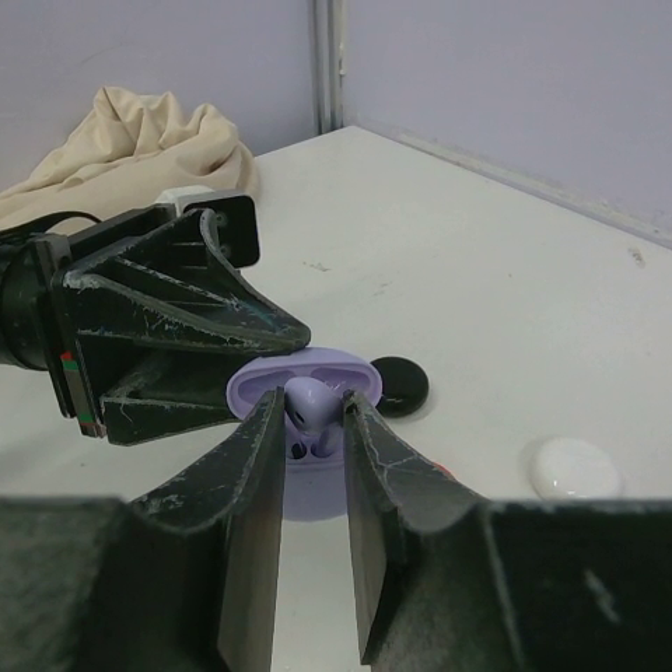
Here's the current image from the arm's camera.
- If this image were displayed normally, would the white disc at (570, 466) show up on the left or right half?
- right
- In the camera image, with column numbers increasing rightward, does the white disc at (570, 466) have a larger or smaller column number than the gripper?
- larger
